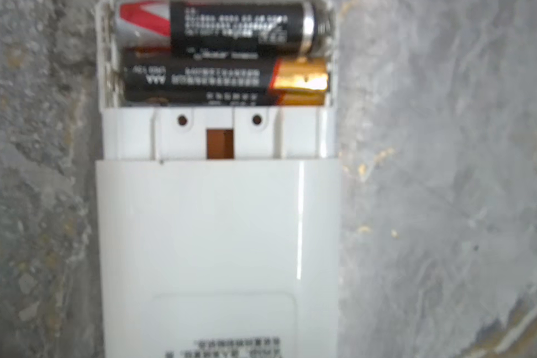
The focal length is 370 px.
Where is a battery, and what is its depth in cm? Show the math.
Position in the image: (200, 30)
Edges: (114, 28), (326, 30)
Apparent size = √((326 − 114)² + (30 − 28)²) = 212 px
Actual size ≈ 4.6 cm
Distance from the camera = focal length × actual size / apparent size = 370 × 4.6 / 212 = 8.0 cm
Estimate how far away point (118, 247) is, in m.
0.081
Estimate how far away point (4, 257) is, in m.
0.094
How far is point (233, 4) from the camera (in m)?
0.080
